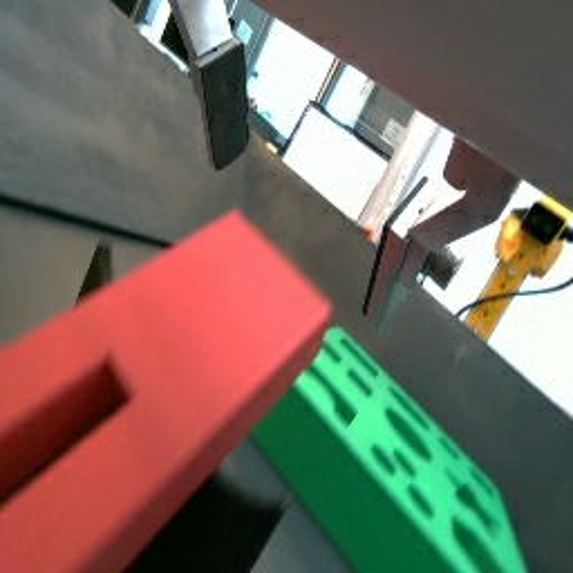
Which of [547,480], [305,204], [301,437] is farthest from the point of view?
[305,204]

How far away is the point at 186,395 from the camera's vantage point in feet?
0.374

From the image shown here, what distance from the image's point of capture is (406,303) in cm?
51.8

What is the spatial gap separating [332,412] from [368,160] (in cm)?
252.9

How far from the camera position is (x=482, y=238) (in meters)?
2.465

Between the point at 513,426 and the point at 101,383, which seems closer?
the point at 101,383

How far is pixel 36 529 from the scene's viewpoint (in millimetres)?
88

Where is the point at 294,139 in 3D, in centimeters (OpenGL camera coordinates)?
(11.6, 89.7, -284.6)

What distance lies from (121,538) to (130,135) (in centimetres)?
38.1

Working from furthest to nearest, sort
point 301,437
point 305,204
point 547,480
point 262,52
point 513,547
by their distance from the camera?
point 262,52, point 305,204, point 547,480, point 513,547, point 301,437

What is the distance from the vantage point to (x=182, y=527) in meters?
0.128

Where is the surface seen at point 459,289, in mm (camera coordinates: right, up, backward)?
(1267, -18, -2448)

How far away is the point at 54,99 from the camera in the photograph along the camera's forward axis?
325mm

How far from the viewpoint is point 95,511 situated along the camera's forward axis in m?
0.092

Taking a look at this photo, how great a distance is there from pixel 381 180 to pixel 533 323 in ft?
4.414

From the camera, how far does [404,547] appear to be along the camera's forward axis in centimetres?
22.3

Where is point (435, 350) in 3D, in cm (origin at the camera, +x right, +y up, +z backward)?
(22.1, -6.8, -49.6)

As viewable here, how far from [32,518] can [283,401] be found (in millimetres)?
184

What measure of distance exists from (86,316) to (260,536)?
8.3cm

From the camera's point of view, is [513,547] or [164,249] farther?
[164,249]

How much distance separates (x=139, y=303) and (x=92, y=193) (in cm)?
26.5

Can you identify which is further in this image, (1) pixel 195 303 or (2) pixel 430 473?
(2) pixel 430 473

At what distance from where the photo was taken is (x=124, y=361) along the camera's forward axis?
0.383 feet
